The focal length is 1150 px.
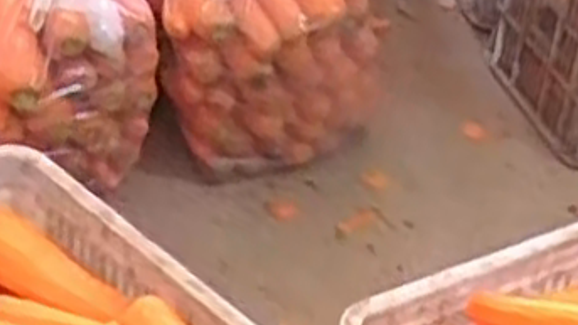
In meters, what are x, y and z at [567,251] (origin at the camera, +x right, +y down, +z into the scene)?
(0.242, 0.078, 1.010)

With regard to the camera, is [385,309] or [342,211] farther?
[342,211]

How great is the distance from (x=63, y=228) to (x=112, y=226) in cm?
8.6

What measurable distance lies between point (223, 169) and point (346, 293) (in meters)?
0.28

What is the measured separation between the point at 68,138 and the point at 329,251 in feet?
1.17

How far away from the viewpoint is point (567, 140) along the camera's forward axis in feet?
5.61

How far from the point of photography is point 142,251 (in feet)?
3.10

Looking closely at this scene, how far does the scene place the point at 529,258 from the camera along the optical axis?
99.2 cm

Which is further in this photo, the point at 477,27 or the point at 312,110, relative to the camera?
the point at 477,27

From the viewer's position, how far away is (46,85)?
129.4cm

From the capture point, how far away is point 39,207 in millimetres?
1072

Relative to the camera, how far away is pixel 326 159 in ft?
5.31

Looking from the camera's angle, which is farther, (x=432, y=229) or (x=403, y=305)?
(x=432, y=229)

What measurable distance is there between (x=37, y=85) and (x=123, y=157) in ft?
0.65

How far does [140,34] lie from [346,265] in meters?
0.38

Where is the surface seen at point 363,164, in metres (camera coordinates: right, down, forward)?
(0.104, 0.002, 1.610)

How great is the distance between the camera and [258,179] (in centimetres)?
155.0

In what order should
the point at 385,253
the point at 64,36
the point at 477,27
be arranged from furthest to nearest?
the point at 477,27
the point at 385,253
the point at 64,36

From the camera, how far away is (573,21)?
167.9cm

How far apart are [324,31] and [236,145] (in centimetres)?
20.9

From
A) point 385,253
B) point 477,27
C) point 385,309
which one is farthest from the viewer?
point 477,27

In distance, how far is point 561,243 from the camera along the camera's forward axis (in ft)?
3.29

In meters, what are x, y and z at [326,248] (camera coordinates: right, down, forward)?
(0.047, 0.109, 1.455)
